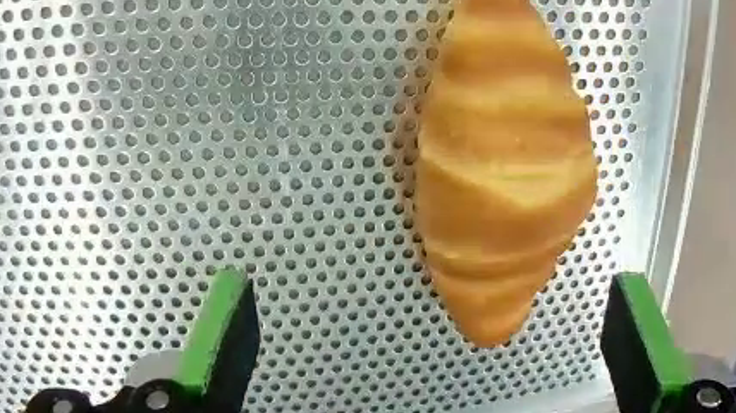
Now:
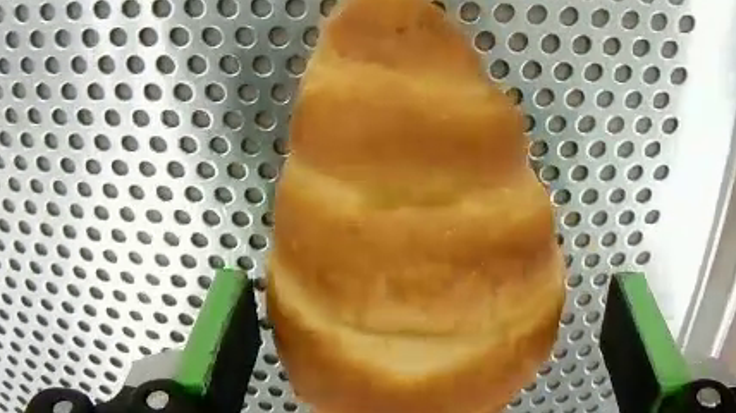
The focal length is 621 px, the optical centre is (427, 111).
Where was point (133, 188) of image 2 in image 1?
[296, 130]
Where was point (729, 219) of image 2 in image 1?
[681, 127]
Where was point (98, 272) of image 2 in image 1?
[257, 203]
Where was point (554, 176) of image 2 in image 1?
hidden
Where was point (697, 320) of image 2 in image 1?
[667, 204]
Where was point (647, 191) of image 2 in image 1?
[628, 111]
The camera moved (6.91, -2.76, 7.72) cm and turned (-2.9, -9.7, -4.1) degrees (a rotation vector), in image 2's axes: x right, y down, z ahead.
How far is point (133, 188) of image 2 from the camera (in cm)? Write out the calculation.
In image 1: (296, 130)
Lens distortion: too large to triangulate
Depth by eye ≈ 15.3 cm
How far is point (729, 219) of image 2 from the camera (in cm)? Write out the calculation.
In image 1: (681, 127)
Lens distortion: too large to triangulate
Depth by eye ≈ 16.6 cm
